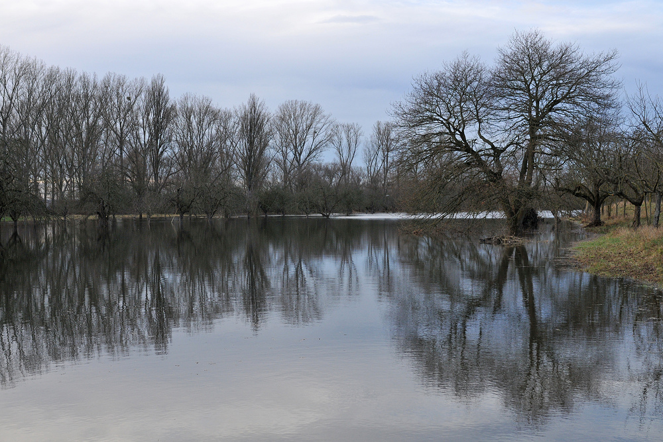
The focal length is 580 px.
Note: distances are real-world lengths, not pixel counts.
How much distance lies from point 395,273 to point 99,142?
165 feet

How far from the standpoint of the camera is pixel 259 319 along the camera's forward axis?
9.88 meters

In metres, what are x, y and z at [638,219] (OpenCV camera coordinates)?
(15.32, -0.10, 28.88)

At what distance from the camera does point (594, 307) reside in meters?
10.3

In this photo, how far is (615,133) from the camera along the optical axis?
91.6 ft

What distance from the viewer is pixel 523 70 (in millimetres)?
27141

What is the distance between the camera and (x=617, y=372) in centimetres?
661

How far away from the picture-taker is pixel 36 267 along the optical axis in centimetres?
1777

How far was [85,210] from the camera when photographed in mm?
45375

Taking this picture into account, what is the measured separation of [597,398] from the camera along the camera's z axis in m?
5.79

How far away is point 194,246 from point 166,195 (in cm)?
3314

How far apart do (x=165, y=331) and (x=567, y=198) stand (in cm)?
3178

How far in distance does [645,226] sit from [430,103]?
34.4 feet

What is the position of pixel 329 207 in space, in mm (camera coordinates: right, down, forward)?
(-208, -1750, 72625)

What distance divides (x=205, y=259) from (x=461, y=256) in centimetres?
898

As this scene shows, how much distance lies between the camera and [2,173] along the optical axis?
85.2 ft

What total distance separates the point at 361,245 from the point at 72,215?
40.6 meters

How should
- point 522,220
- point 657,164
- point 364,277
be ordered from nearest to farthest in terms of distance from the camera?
point 364,277 → point 657,164 → point 522,220

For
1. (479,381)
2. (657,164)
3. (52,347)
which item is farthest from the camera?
(657,164)

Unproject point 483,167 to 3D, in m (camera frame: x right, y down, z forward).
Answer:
(6.89, -2.43, 26.16)

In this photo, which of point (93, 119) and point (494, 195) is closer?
point (494, 195)

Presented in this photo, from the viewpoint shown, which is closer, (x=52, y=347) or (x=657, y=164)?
(x=52, y=347)

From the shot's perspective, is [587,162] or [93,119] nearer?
[587,162]
